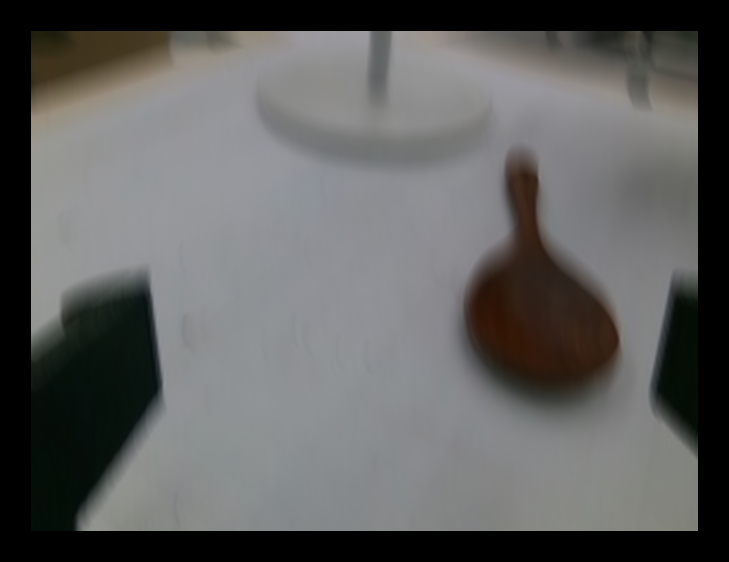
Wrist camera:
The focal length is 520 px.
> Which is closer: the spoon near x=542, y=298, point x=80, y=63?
the spoon near x=542, y=298
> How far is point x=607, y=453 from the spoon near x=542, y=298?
about 8.2 centimeters
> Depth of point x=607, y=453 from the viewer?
about 22.2 centimeters
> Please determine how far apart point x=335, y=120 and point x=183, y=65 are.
about 20.9 centimeters
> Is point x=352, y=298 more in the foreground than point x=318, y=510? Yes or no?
no
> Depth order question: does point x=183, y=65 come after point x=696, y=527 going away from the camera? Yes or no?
yes
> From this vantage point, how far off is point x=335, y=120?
about 41.2 centimeters
